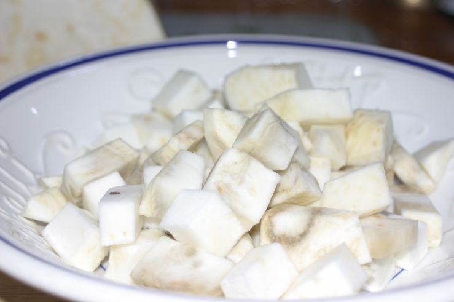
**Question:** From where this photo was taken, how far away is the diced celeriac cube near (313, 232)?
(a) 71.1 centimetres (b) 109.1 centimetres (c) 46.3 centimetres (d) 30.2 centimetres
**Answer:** d

